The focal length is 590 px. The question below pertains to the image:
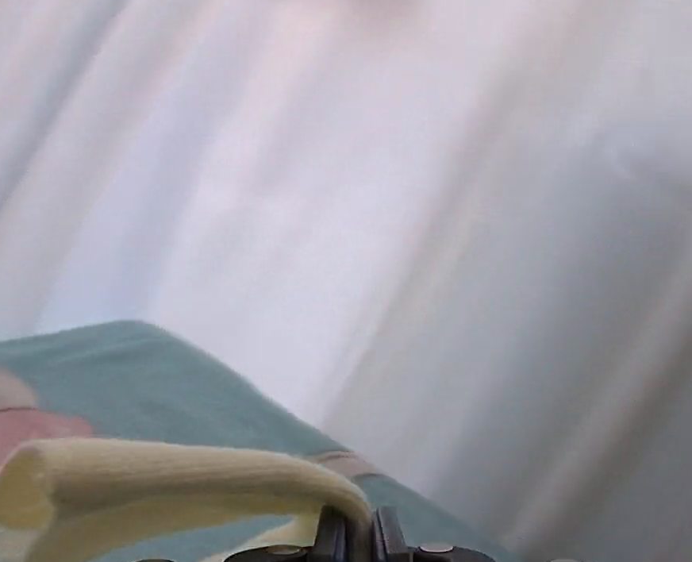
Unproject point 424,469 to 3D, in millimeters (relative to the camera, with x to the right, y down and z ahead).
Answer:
(73, 173, 526)

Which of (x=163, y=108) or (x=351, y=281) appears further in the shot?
(x=351, y=281)

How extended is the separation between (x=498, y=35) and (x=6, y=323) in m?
0.49

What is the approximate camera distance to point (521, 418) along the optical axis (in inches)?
19.32

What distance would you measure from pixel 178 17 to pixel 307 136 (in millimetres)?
163

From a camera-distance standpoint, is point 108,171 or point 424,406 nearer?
point 108,171

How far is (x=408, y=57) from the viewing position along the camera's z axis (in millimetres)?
495

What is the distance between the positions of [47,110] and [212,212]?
20.3 centimetres

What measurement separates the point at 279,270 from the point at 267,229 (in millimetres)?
41

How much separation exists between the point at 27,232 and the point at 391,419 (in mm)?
361

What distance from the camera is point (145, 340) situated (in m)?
0.55

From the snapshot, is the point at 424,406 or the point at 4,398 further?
the point at 424,406

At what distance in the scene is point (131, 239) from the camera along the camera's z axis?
53.1 centimetres

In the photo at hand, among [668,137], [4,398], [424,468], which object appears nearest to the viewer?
[4,398]

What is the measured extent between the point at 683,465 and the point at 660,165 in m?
0.25

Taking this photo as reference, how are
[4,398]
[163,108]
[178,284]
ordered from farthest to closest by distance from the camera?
1. [178,284]
2. [163,108]
3. [4,398]

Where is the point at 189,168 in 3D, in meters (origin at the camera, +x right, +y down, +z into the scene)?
(-0.142, -0.106, 0.528)

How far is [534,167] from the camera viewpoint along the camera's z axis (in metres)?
0.47

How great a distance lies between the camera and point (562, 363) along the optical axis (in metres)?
0.47

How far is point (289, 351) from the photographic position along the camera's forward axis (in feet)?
1.88

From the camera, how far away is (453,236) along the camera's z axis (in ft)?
1.64

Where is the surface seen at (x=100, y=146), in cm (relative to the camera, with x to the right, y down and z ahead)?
(-19.7, -11.5, 44.6)

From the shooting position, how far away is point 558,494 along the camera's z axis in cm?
47.8
